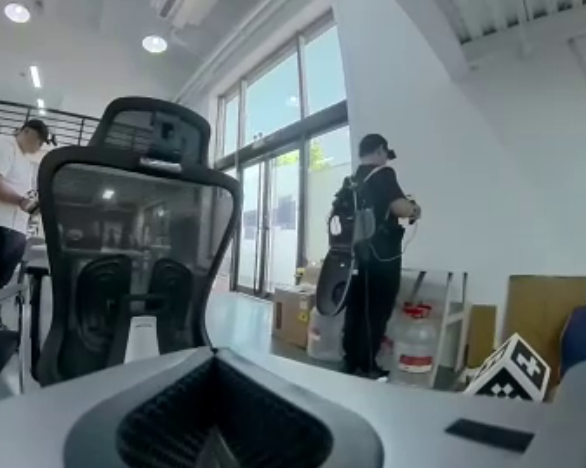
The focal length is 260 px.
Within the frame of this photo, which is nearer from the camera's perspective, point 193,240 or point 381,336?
point 193,240

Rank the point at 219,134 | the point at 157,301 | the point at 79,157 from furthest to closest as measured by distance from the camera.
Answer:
the point at 219,134
the point at 157,301
the point at 79,157

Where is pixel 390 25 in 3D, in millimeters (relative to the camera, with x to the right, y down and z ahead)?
(1244, -2277, 2556)

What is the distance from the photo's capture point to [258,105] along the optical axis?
4696 millimetres

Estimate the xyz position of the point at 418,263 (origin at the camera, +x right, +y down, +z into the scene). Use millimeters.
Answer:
(1144, 267, 2434)

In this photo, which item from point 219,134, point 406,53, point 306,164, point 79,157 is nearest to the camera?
point 79,157

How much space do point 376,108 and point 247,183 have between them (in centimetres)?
273.4

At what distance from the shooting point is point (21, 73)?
9.398 feet

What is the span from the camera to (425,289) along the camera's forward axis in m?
2.01

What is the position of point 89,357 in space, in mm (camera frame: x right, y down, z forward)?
(-461, 311, 469)

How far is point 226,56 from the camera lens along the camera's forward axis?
4.47 metres

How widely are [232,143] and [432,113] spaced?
12.703 ft

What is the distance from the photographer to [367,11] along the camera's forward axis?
2729 millimetres

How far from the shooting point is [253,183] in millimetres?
4697

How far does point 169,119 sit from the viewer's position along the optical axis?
1.715 ft

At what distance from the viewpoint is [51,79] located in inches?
132.64

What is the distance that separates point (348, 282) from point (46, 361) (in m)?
1.50

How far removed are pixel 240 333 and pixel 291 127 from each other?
3063mm

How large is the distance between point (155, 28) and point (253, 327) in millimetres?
5949

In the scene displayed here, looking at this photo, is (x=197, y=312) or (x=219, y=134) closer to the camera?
(x=197, y=312)

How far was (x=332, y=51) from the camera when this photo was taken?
3527mm

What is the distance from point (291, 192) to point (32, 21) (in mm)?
6382
